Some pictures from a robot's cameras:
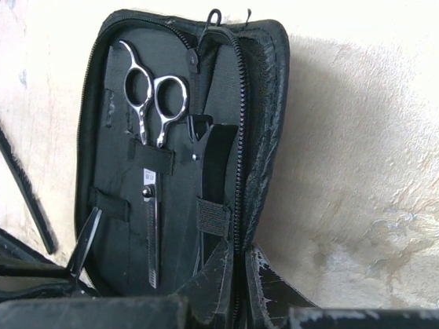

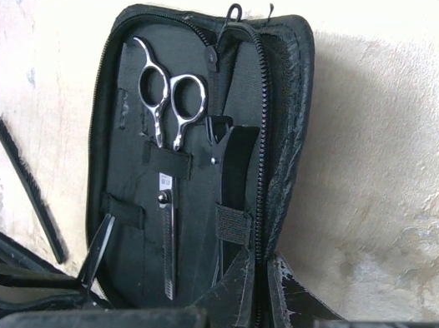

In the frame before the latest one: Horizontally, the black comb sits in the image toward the left.
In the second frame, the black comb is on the left.
